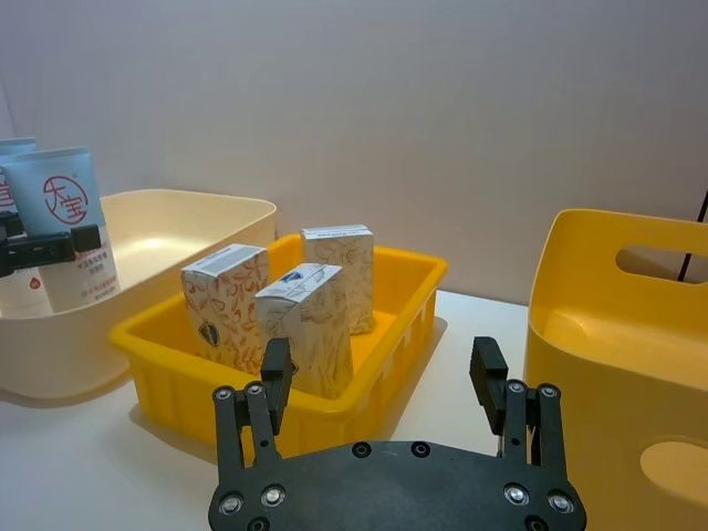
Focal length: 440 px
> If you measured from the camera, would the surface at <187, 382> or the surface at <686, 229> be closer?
surface at <187, 382>
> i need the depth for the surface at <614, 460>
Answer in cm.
20.3
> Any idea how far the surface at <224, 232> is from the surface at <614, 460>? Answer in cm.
53.1
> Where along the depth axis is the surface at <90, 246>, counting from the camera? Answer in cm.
33.3
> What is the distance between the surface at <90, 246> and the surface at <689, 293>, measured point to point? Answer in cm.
52.9
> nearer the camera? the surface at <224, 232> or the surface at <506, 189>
surface at <506, 189>
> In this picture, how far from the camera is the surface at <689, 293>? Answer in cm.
40.9
